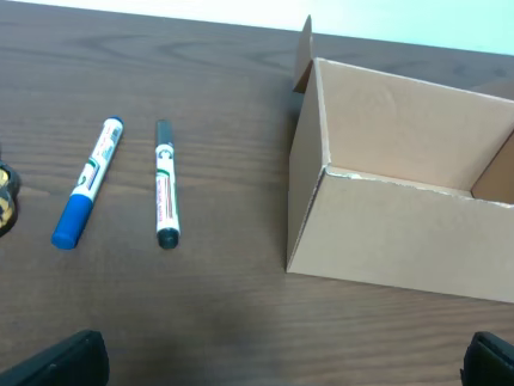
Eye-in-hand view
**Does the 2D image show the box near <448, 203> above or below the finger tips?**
above

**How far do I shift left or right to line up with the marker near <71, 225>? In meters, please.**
left 0.139

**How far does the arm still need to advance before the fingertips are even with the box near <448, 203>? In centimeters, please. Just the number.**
13.4

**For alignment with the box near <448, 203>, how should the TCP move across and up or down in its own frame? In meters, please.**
right 0.097 and down 0.020

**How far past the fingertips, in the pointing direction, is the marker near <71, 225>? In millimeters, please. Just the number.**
155

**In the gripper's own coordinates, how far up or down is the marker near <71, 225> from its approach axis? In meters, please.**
down 0.045

